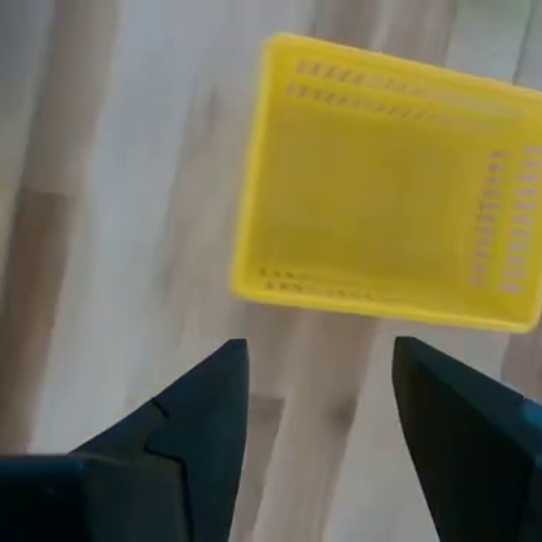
Is the yellow basket located at (410,157) situated to the left of the gripper? Answer yes or no. Answer: No
Hey, if I nudge the gripper 360 mm forward, are the fingertips going to end up past the yellow basket located at (410,157)? Answer yes or no. Answer: Yes
